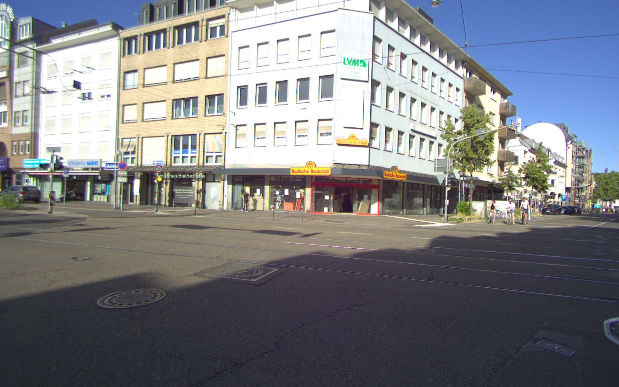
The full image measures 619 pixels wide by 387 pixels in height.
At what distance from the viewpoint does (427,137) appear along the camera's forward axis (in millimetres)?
29688

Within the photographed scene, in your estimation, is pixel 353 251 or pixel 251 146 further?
pixel 251 146

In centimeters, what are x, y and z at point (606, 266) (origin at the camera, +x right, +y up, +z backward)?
(671, -155, -723)

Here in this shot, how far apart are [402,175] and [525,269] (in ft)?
56.5

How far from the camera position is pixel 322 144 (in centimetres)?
2284

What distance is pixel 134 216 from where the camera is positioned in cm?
1464

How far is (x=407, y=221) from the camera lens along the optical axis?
1906 cm

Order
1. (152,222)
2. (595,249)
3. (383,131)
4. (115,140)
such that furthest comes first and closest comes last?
1. (115,140)
2. (383,131)
3. (152,222)
4. (595,249)

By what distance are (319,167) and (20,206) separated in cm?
1699

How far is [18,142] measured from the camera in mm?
37363

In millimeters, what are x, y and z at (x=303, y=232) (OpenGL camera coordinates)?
(-303, -1247, -11159)

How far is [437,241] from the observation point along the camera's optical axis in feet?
34.3

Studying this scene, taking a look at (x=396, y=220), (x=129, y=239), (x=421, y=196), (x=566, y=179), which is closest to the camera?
(x=129, y=239)

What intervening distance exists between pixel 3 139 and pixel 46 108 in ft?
26.5

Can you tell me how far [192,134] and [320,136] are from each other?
15197mm

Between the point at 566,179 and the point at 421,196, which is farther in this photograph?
the point at 566,179

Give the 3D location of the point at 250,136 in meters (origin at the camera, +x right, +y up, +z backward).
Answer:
(-4.90, 4.54, -25.19)

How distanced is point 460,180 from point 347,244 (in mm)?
26588

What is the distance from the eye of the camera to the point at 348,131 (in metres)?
22.5

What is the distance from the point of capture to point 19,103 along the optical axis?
1448 inches

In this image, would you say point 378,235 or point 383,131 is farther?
point 383,131

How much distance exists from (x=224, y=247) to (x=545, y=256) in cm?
826

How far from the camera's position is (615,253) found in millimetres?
9067
